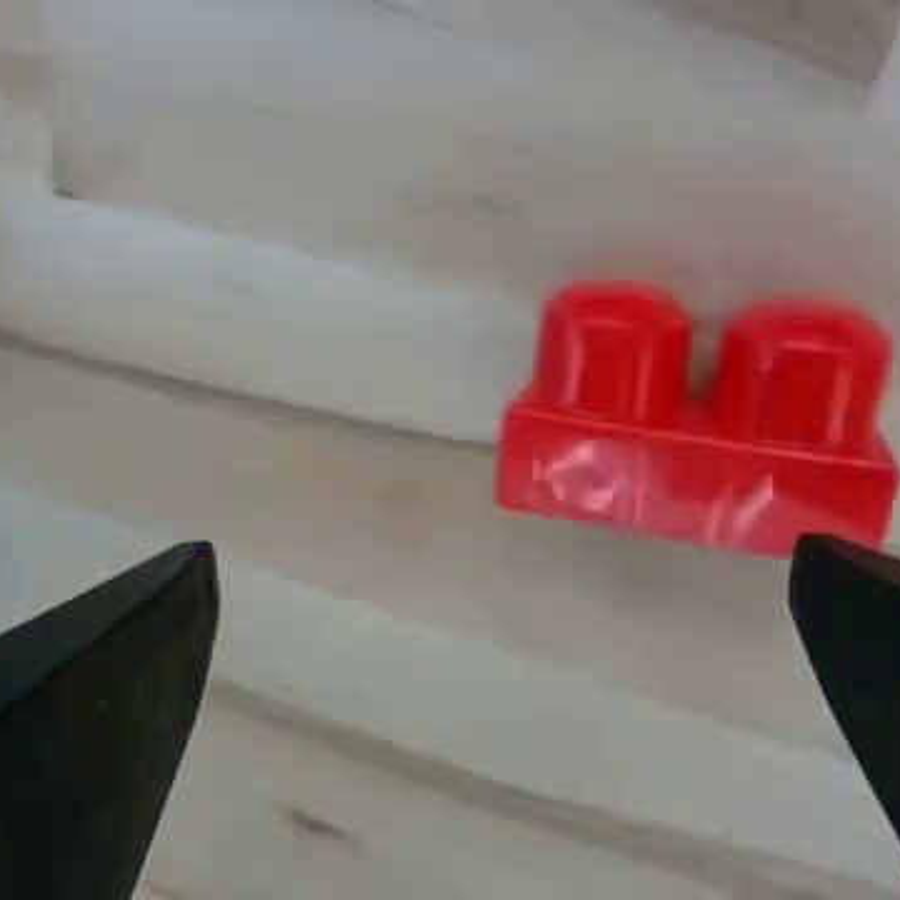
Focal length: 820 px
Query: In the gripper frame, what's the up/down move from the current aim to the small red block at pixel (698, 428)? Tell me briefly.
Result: A correction of 0.4 inches up.
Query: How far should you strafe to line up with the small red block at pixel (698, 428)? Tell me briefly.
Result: Maybe 1.3 inches right.
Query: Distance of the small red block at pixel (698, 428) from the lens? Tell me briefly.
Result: Its depth is about 5.5 inches.
